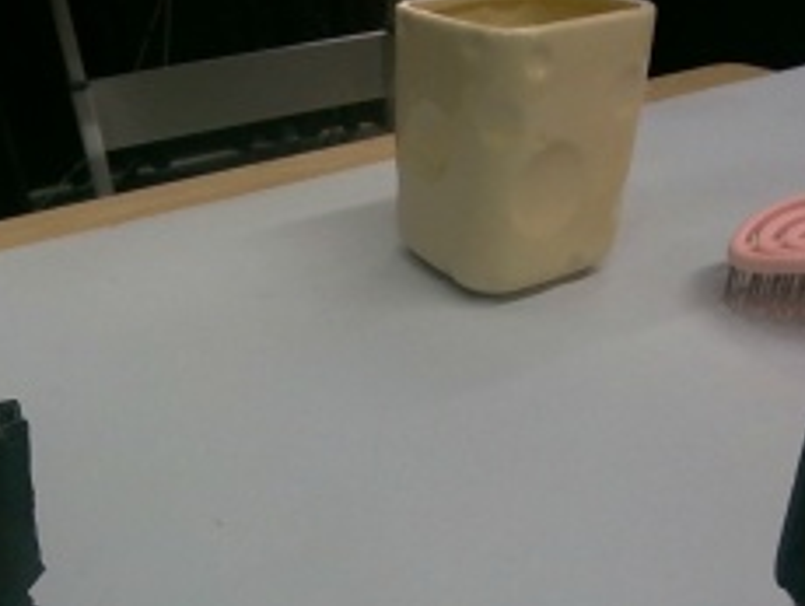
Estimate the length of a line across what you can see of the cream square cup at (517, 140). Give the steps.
Real size ~ 9.7 cm
Opposite edges: (397, 140), (631, 140)
Size in pixels = 631 - 397 = 234 px
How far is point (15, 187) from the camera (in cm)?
155.9
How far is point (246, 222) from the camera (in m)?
0.418
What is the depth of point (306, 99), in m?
1.762
